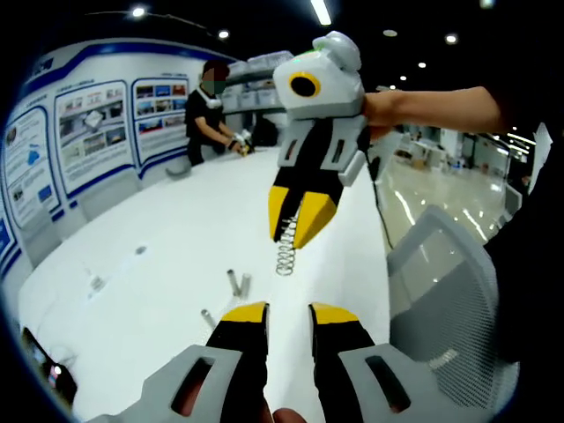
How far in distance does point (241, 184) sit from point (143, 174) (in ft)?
5.93

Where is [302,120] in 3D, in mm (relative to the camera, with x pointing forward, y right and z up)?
(176, 18, 100)

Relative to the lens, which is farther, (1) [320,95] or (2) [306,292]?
(2) [306,292]

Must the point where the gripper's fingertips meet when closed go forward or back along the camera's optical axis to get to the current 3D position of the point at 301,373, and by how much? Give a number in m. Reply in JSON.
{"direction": "forward", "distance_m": 0.065}

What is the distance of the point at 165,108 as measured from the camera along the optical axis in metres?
1.74

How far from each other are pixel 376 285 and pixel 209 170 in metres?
1.10

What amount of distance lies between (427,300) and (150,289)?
1.700 ft

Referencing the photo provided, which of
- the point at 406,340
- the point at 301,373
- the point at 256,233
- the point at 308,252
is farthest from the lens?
the point at 256,233

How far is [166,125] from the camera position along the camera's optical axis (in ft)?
6.12

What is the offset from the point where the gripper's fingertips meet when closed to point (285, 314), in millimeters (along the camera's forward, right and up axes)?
(153, -4, -97)

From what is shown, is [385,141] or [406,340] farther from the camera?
[385,141]

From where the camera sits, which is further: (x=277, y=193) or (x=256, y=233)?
(x=256, y=233)

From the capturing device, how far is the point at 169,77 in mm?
1575

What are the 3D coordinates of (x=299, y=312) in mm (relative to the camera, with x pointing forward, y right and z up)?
(271, 23, -154)

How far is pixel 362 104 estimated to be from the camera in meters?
0.15

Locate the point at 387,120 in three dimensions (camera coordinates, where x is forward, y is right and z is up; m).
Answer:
(0.187, 0.128, 0.120)

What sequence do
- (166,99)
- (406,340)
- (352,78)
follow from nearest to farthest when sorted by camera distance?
(352,78), (406,340), (166,99)

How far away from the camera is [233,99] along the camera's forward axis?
228.9 cm

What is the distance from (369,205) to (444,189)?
413.1cm

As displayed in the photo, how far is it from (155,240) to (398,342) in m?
0.62

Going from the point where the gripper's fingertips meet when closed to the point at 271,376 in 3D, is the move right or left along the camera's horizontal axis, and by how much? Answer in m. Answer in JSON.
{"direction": "left", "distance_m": 0.021}

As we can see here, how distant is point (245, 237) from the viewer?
456 mm

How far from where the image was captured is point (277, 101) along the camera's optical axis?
2143 mm

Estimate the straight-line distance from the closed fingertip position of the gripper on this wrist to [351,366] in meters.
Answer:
0.07

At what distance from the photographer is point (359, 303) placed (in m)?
0.28

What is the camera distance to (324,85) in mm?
124

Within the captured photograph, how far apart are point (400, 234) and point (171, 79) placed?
11.278 ft
